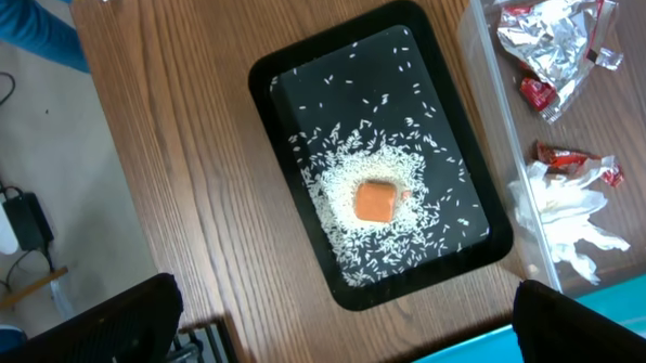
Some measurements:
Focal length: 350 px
Q1. Please give the horizontal and the vertical move that line up the jaws with the black tray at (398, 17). Give it in cm.
A1. right by 5.3 / up by 5.2

Q2. The orange cube: nearer than 60 centimetres to the end effector's fingertips?
A2. yes

Q3. How far should the end effector advance along its axis to be level with the black tray, in cm?
A3. 33.1

